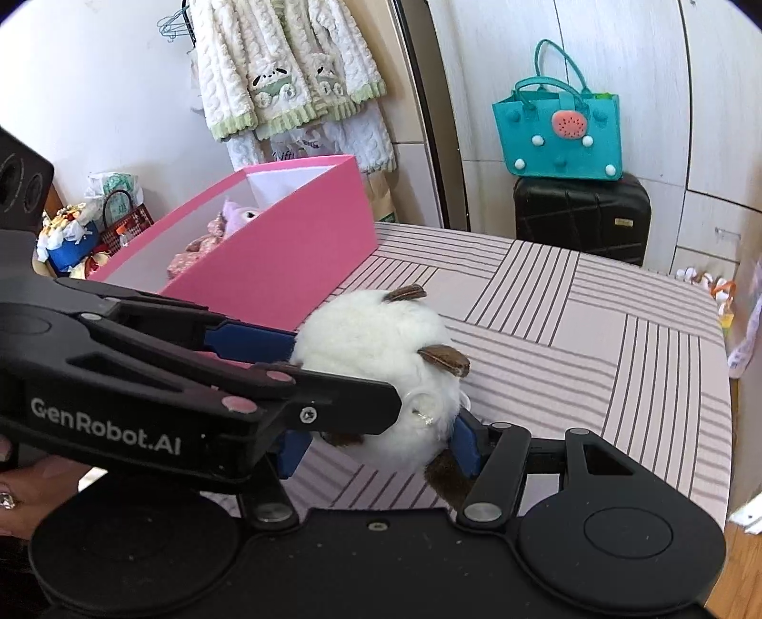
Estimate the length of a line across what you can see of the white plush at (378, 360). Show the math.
True size: about 7.5 cm
Edges: (341, 295), (433, 458)
Size in the image = sqrt((433 - 341)^2 + (458 - 295)^2) = 187 px
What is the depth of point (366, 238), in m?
0.373
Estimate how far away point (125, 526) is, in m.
0.043
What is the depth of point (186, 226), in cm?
38.8
